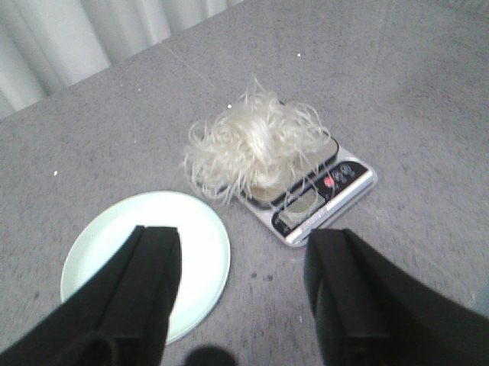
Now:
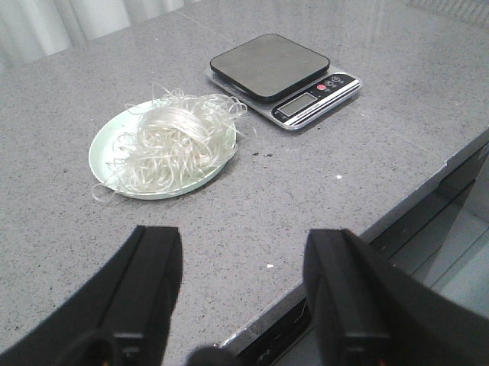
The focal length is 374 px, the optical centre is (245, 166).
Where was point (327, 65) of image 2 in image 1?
[336, 152]
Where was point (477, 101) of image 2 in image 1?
out of view
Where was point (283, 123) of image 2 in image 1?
[285, 239]
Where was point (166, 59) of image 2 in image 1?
[151, 120]
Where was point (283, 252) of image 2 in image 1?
out of view
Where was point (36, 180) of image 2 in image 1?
[4, 310]
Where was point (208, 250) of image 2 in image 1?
out of view
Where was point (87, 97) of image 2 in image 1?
[61, 178]
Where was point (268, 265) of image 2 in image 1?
out of view
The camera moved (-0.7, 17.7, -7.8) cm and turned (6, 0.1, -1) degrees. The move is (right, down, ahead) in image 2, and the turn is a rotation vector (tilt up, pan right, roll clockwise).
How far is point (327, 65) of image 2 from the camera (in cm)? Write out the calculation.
In image 1: (336, 152)
Lens distortion: small
Without the rotation = (336, 152) rotated by (-6, -0.1, 1) degrees = (335, 193)
Parallax in y = 193 - 65 = 128 px
Pixels from centre = 193 - 166 = 27 px
Depth = (focal length * move down - pixels from centre * move ahead) / parallax = (374 * 17.7 - 27 * (-7.8)) / 128 = (6619.8 - (-210.6)) / 128 = 6830.4 / 128 = 53.4 cm
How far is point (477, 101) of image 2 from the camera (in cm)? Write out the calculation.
In image 1: out of view, so can't triangulate
Estimated depth: about 50.7 cm
